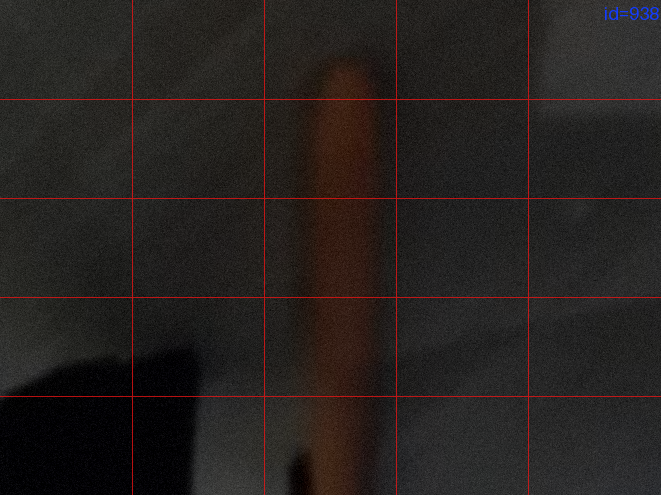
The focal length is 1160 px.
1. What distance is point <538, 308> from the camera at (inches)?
about 8.4 in
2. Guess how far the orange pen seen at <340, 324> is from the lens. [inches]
about 7.7 in
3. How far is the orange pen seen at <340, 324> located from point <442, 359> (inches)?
about 1.1 in
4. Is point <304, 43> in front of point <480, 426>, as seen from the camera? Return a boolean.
true
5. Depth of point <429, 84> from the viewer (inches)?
about 7.2 in
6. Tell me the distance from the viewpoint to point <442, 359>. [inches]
about 8.5 in
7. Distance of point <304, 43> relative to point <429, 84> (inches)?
about 0.8 in
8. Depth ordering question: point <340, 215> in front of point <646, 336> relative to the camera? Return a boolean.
true
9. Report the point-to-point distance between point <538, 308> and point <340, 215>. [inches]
about 1.9 in
